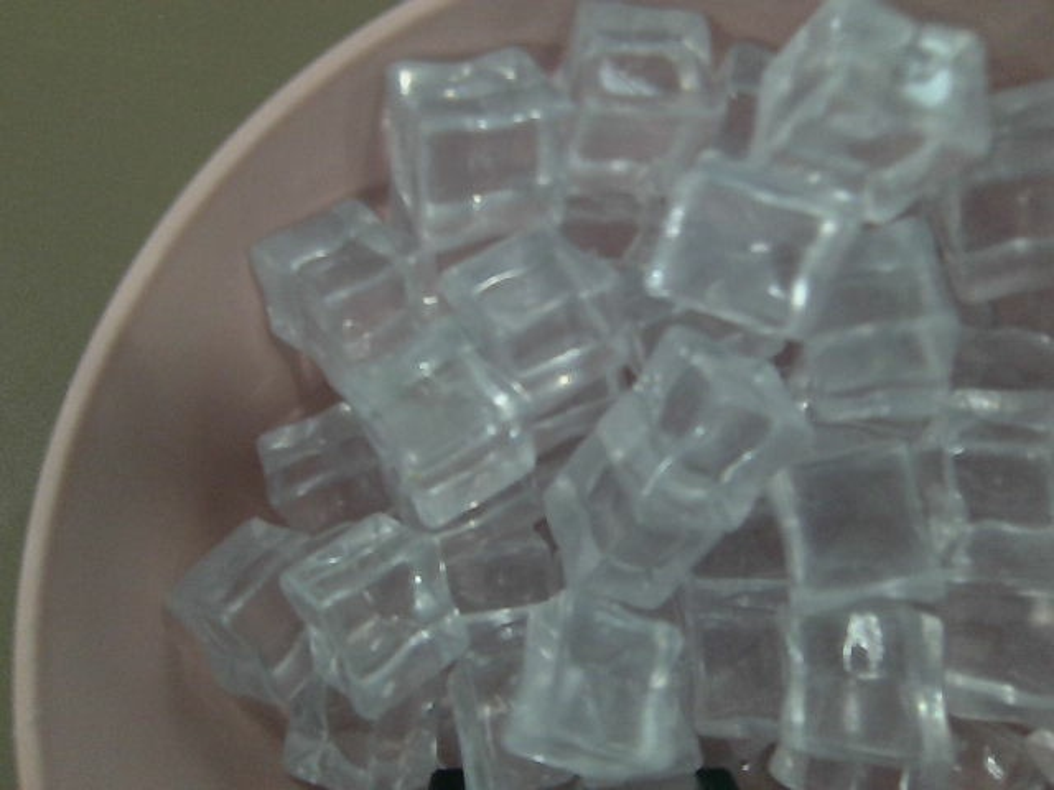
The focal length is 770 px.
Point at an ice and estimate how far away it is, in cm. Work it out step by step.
Position in the image: (873, 106)
Endpoints: (765, 74), (986, 148)
Size in pixels = √((986 - 765)² + (148 - 74)²) = 233 px
Physical size ≈ 3.4 cm
Distance from the camera = focal length × physical size / size in pixels = 770 × 3.4 / 233 = 11.2 cm
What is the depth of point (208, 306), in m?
0.126
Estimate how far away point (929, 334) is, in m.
0.120
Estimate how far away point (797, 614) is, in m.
0.127
